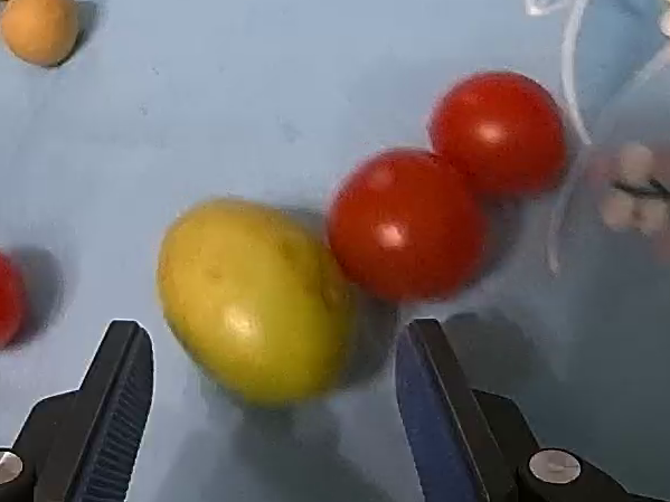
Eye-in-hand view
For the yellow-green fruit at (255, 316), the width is 3 cm.
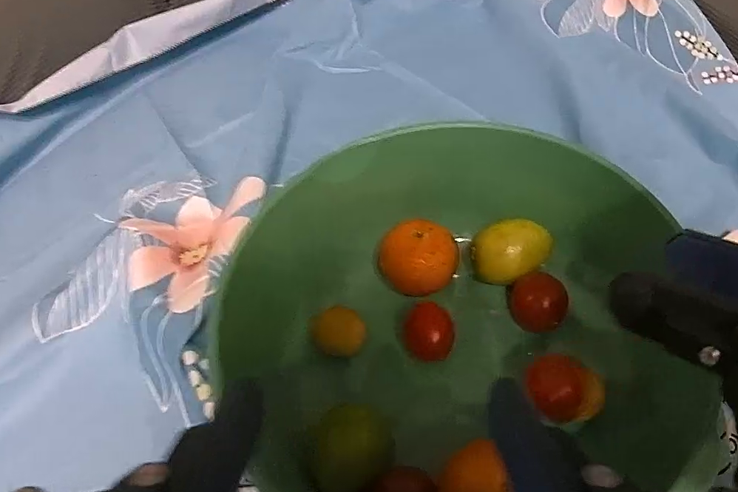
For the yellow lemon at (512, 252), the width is 3 cm.
